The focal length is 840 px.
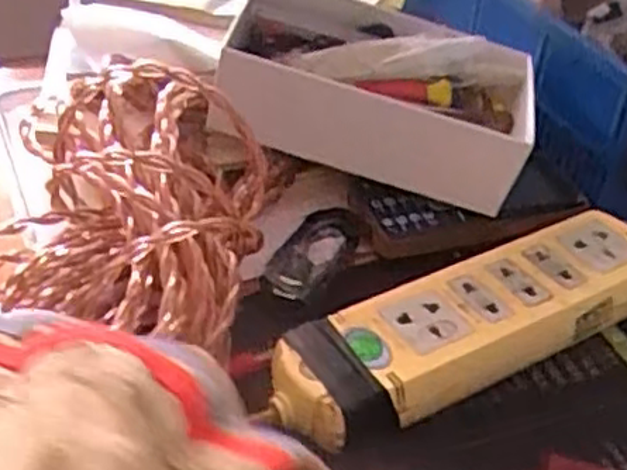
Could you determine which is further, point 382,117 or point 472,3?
point 472,3

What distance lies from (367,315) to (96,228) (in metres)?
0.14

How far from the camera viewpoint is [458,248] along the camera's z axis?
1.496 ft

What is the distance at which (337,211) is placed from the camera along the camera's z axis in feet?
1.57

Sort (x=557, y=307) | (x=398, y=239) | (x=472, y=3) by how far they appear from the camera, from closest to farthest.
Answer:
(x=557, y=307), (x=398, y=239), (x=472, y=3)

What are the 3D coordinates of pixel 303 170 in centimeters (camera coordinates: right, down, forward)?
(-0.6, -3.6, 47.2)

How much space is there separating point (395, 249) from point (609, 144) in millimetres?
134

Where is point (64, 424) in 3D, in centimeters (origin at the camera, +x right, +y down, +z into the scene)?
(-6.2, 4.7, 21.0)

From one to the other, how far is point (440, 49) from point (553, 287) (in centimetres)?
15.3

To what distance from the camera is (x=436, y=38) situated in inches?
19.10

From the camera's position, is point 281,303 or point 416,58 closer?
point 281,303

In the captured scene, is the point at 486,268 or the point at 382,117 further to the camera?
the point at 382,117

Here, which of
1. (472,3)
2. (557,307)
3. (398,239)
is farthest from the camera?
(472,3)

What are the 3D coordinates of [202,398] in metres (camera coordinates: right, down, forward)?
(-0.030, 0.045, 0.229)

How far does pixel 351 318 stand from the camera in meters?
0.39

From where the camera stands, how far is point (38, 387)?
0.23 m

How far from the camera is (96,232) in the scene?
0.43 meters

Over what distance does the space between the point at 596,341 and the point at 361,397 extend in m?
0.15

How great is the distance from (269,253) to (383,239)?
64 millimetres

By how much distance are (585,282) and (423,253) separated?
8.7 cm

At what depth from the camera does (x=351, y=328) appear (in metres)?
0.39

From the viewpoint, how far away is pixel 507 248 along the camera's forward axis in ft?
1.42

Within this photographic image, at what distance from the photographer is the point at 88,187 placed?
1.461 ft
